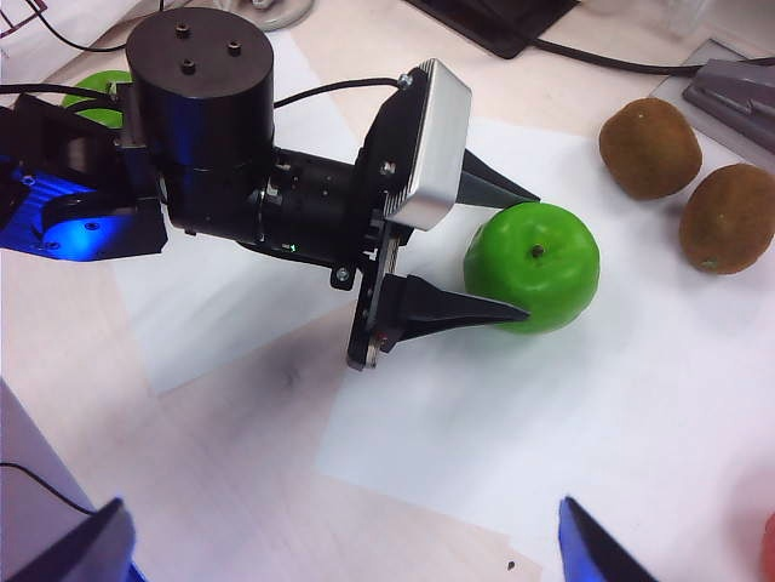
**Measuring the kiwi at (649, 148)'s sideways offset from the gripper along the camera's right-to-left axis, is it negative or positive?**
negative

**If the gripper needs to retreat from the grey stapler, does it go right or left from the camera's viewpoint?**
left

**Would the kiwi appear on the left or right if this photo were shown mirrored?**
left

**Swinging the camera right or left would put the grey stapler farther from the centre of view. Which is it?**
left

